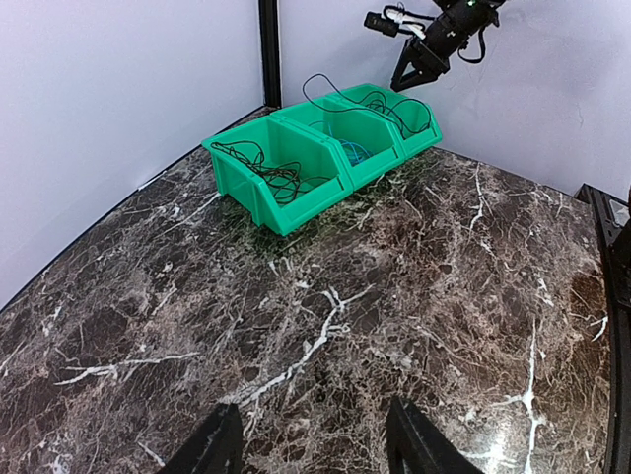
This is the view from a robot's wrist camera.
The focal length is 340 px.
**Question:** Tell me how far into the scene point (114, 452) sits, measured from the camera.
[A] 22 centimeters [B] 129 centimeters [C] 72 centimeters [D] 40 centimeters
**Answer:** A

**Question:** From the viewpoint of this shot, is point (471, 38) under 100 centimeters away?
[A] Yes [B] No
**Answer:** A

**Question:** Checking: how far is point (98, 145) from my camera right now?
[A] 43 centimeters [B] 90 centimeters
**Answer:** A

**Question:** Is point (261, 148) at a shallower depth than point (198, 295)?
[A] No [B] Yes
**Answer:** A

